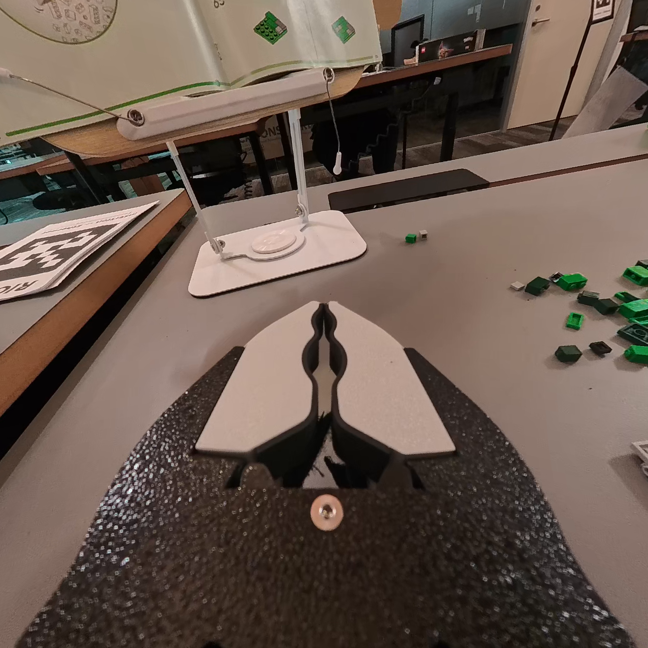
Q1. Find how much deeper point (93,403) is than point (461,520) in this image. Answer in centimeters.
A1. 18 centimeters

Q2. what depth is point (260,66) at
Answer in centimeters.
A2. 25 centimeters

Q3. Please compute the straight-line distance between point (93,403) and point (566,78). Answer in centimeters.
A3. 495 centimeters

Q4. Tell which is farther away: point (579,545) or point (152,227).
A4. Point (152,227)

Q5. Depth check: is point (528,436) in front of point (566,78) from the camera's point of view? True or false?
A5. True

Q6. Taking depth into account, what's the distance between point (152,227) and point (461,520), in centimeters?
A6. 50 centimeters

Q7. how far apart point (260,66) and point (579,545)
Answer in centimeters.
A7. 40 centimeters

